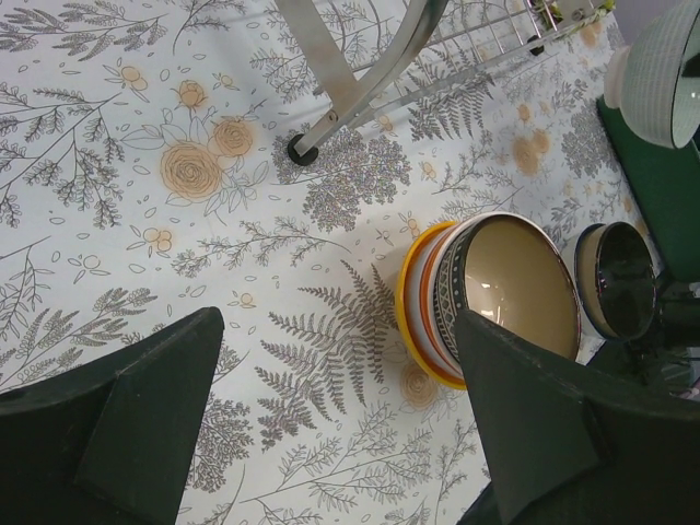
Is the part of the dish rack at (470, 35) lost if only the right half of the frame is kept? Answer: no
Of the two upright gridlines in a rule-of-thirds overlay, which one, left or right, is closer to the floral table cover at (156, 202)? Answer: left
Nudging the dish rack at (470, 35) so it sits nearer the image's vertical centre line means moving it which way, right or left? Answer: left
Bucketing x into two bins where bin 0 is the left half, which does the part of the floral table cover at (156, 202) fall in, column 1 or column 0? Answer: column 0
